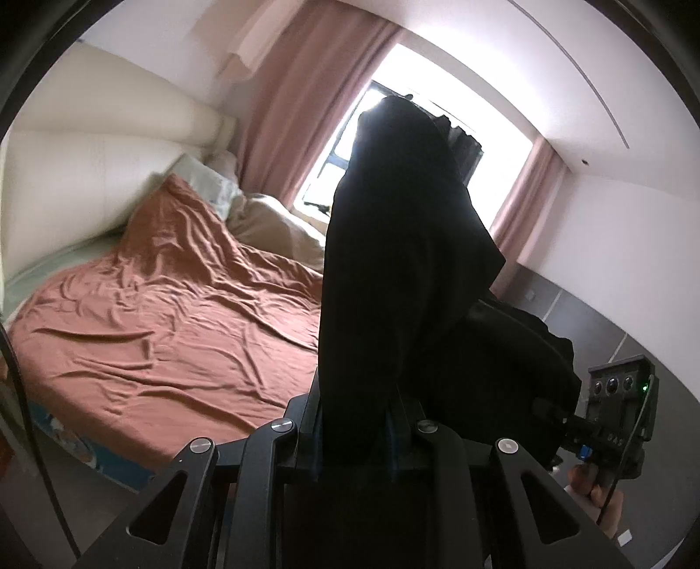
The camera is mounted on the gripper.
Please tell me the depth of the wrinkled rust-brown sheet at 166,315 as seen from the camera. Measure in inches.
22.9 inches
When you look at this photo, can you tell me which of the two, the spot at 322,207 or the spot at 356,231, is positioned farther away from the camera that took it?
the spot at 322,207
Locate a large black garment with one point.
393,272
